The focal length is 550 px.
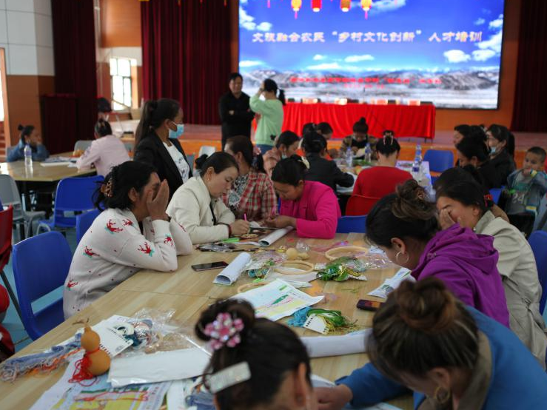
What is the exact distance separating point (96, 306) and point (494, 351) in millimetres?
1422

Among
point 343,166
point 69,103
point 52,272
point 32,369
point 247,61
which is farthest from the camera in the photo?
point 247,61

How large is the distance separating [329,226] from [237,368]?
214 centimetres

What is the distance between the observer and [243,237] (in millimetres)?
3017

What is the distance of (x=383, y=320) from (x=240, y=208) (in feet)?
8.10

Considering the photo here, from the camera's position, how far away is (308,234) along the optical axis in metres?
3.03

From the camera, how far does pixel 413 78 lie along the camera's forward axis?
11.8 meters

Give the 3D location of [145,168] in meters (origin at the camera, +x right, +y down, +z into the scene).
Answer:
(-0.55, -0.16, 2.39)

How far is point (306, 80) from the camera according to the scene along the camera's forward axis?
12.4 metres

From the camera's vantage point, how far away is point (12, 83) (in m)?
9.63

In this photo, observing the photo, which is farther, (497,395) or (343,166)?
(343,166)

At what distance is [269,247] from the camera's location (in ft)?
9.21

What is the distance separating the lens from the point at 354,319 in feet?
6.22

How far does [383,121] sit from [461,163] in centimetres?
583

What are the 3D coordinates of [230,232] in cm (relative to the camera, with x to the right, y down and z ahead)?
(-23, 15, 303)

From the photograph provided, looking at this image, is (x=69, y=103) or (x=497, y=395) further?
(x=69, y=103)

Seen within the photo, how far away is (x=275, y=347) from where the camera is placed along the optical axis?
3.25ft

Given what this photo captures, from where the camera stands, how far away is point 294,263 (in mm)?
2520

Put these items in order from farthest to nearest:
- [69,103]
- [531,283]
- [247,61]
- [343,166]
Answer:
[247,61]
[69,103]
[343,166]
[531,283]

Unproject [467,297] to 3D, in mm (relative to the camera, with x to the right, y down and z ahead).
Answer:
(552, 262, 1561)

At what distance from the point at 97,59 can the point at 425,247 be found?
13.7 metres

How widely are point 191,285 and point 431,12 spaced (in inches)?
428
